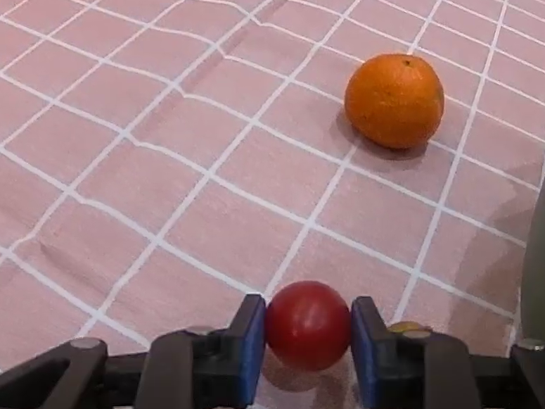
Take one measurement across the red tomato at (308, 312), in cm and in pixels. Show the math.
Actual size: about 2.5 cm
Edge pixels: (308, 281), (308, 371)
Apparent size = 371 - 281 = 90 px
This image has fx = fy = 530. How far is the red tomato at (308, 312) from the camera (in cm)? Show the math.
Distance from the camera = focal length * actual size / apparent size = 530 * 2.5 / 90 = 14.7 cm
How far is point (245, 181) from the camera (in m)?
0.223
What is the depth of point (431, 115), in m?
0.231
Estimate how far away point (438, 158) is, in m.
0.252
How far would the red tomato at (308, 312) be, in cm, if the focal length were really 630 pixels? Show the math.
Distance from the camera = focal length * actual size / apparent size = 630 * 2.5 / 90 = 17.5 cm
